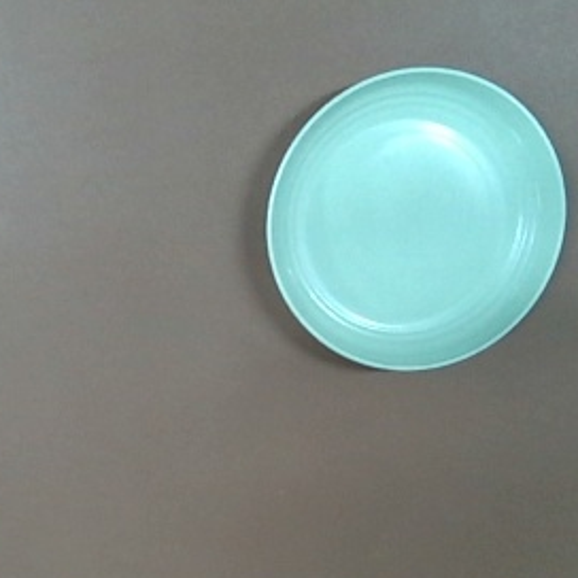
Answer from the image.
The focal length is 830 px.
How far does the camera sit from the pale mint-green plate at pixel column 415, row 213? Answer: Around 56.4 cm.
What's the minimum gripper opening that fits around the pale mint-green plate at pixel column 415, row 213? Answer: Around 19.8 cm.
